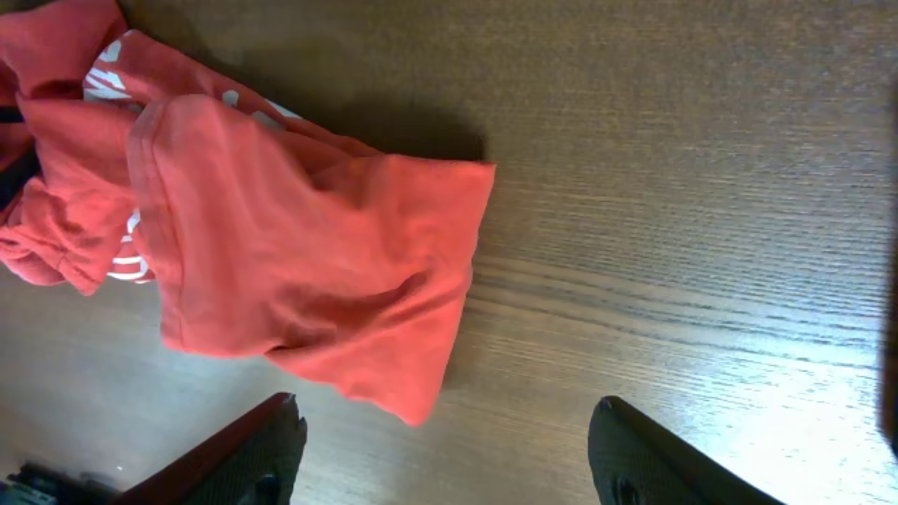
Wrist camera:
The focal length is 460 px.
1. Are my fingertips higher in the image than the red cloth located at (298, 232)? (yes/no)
no
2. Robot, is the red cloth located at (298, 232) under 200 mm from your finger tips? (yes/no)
yes
